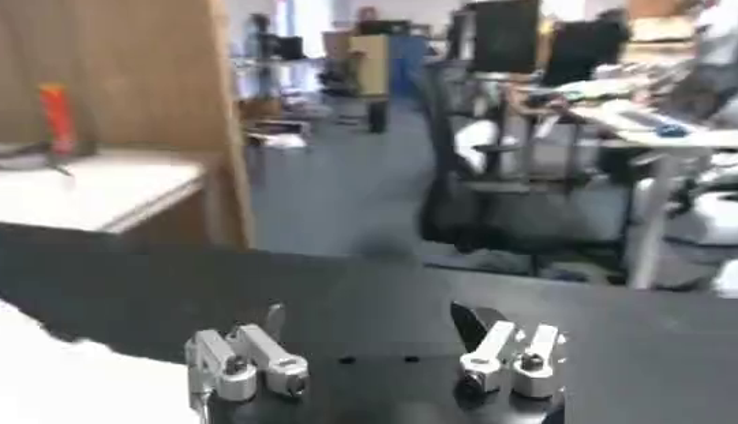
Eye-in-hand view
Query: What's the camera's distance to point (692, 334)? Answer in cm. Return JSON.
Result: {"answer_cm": 52}
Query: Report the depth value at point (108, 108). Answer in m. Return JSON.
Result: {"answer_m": 1.63}
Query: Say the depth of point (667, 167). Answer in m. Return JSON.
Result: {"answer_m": 1.42}
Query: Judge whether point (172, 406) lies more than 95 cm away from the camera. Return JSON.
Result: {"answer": false}
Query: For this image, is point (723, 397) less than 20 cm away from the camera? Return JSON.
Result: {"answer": false}
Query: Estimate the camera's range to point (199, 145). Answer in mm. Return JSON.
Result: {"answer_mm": 1591}
